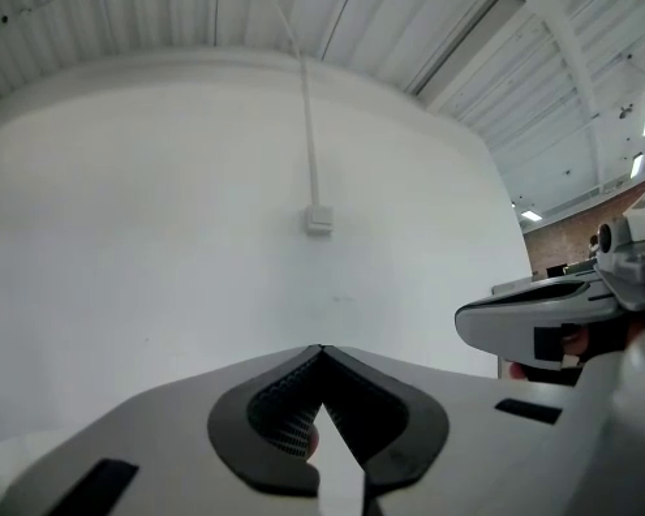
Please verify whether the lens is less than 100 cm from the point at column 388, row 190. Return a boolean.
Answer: true
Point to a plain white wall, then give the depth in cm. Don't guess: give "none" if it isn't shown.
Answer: column 166, row 240, 48.1 cm
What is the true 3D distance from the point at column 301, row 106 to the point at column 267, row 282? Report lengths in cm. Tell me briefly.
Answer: My estimate is 80.5 cm.
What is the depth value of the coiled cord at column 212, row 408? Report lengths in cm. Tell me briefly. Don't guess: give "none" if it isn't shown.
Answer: none
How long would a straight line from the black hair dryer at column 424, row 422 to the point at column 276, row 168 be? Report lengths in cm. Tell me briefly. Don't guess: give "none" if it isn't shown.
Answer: none
